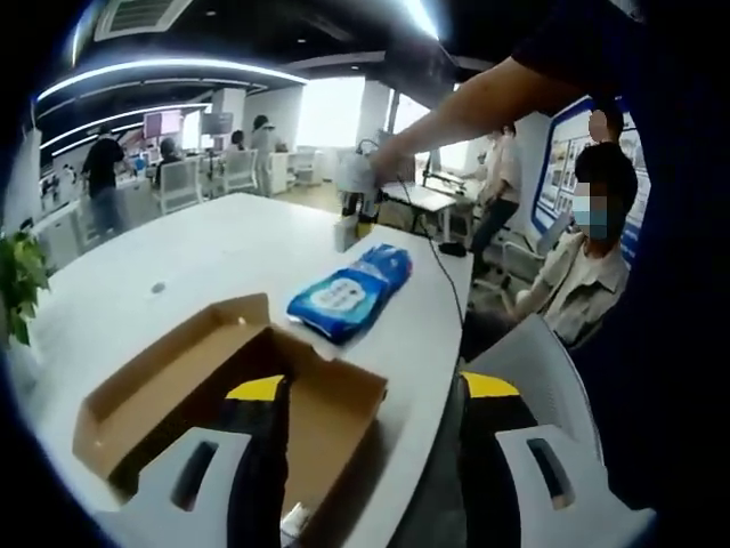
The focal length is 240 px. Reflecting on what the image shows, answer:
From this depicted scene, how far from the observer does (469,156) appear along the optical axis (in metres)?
3.808

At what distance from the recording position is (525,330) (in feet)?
0.866

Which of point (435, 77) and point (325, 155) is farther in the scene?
point (325, 155)

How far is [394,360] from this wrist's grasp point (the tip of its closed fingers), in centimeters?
25.0

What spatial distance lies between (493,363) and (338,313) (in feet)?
0.815

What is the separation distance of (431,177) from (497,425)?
197.9 centimetres

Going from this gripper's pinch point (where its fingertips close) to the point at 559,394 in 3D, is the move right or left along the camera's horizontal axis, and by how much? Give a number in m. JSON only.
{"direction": "right", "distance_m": 0.189}

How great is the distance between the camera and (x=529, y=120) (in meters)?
3.027

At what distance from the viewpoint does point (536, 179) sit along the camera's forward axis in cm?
338.8

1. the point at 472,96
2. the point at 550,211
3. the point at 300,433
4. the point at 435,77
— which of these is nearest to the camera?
the point at 300,433

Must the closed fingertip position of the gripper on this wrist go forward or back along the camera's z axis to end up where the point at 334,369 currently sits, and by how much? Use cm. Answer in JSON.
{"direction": "forward", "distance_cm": 12.0}

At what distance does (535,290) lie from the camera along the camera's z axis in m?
0.809

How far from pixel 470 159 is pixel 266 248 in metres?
4.304

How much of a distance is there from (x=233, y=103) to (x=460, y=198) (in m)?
5.980

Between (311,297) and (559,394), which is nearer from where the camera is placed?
(559,394)

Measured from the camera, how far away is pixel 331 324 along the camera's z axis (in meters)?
0.350

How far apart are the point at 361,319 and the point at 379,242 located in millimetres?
390

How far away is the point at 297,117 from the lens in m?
4.604

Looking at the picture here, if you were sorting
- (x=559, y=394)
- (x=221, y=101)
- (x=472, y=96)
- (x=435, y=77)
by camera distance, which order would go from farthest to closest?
1. (x=221, y=101)
2. (x=435, y=77)
3. (x=472, y=96)
4. (x=559, y=394)

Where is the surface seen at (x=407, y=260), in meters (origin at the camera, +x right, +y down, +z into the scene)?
(0.081, -0.027, 0.574)

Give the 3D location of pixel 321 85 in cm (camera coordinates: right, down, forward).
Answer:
(-121.0, -427.7, 419.3)

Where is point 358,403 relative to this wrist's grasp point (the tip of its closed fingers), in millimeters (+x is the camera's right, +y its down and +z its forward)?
(-16, 108, 135)

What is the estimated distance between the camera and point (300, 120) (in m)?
4.625

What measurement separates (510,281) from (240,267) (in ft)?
6.552

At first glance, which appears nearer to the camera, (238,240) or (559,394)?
(559,394)

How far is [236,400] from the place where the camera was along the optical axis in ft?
0.254

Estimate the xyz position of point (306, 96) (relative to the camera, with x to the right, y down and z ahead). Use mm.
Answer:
(-1586, -4110, 4381)
